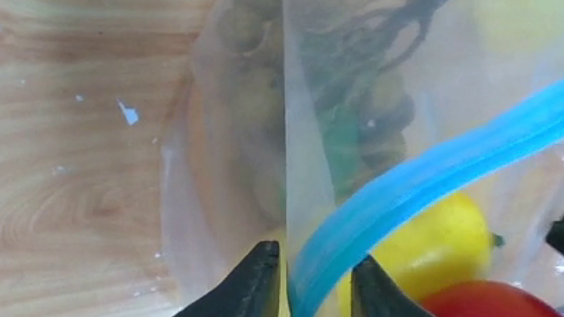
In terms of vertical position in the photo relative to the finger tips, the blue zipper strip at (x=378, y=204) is further up.
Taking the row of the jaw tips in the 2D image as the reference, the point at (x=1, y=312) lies below it.
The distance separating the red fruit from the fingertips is 6 cm.
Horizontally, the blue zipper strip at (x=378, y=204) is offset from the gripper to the right.
